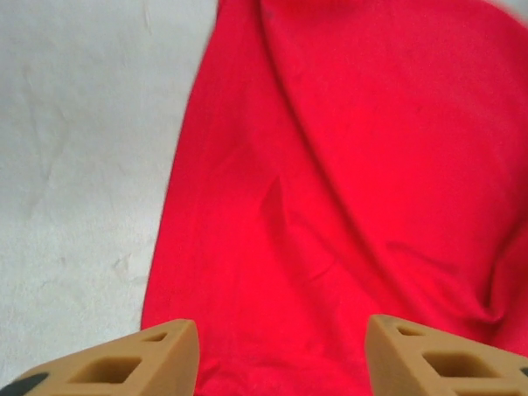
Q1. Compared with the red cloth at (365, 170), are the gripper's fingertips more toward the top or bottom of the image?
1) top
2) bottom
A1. 2)

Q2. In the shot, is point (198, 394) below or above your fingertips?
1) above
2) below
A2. 2)

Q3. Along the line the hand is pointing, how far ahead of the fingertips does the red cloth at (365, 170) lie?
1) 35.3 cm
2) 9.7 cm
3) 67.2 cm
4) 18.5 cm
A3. 4)

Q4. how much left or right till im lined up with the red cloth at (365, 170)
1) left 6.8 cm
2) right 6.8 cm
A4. 2)

